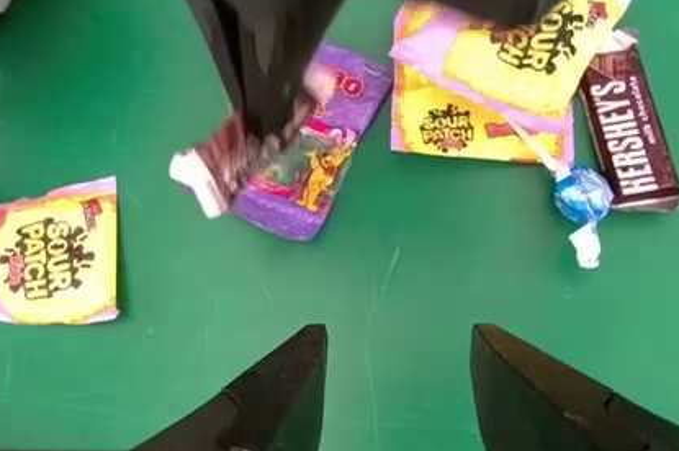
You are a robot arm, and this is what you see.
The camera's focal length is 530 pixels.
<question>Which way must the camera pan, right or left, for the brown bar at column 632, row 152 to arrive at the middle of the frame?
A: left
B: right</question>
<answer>B</answer>
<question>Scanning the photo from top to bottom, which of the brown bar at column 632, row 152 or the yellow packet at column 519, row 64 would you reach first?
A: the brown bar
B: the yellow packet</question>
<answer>B</answer>
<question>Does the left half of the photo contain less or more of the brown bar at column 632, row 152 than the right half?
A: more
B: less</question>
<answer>B</answer>
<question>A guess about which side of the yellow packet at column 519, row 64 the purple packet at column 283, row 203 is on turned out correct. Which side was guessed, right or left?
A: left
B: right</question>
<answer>A</answer>
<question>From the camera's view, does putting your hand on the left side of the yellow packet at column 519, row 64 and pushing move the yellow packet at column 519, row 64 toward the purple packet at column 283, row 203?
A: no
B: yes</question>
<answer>A</answer>
